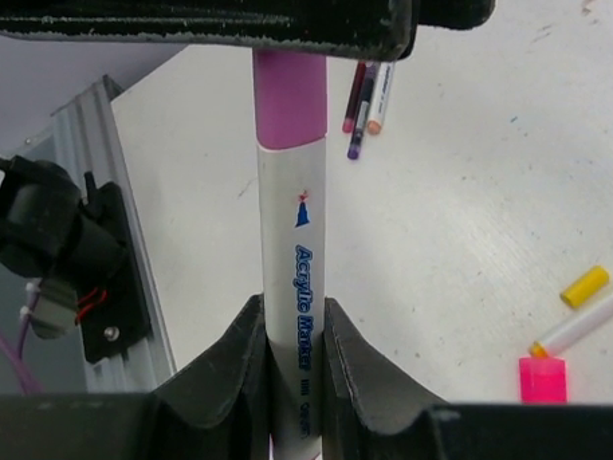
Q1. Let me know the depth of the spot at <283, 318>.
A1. 10.9 centimeters from the camera.

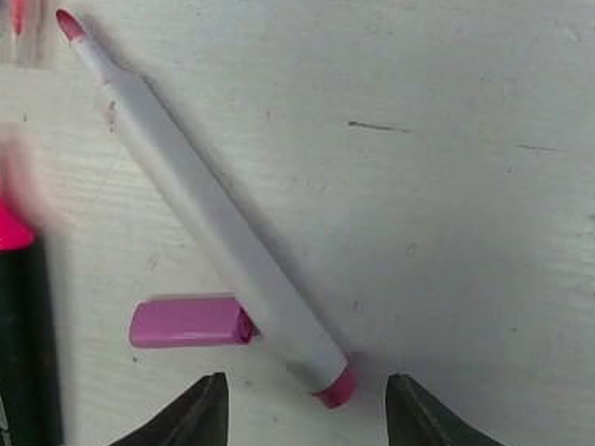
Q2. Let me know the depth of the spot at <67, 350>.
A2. 18.3 centimeters from the camera.

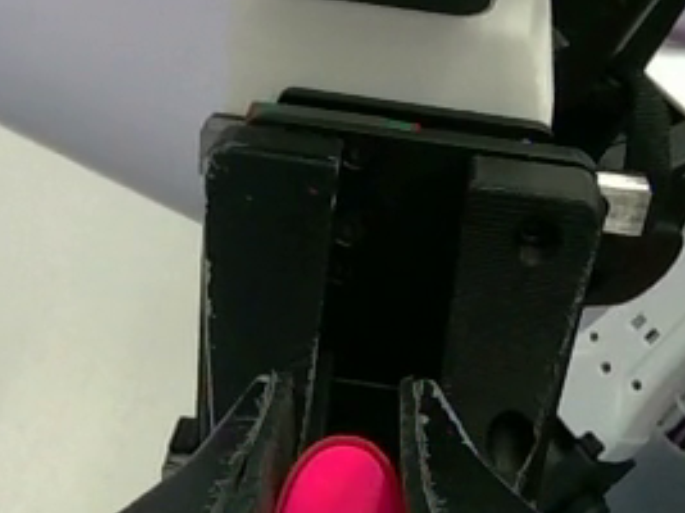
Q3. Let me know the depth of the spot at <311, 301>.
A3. 16.5 centimeters from the camera.

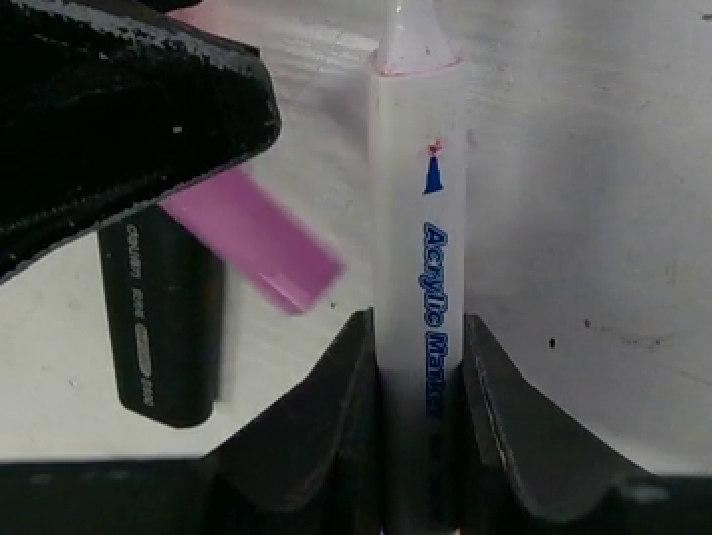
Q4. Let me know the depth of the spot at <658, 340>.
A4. 14.0 centimeters from the camera.

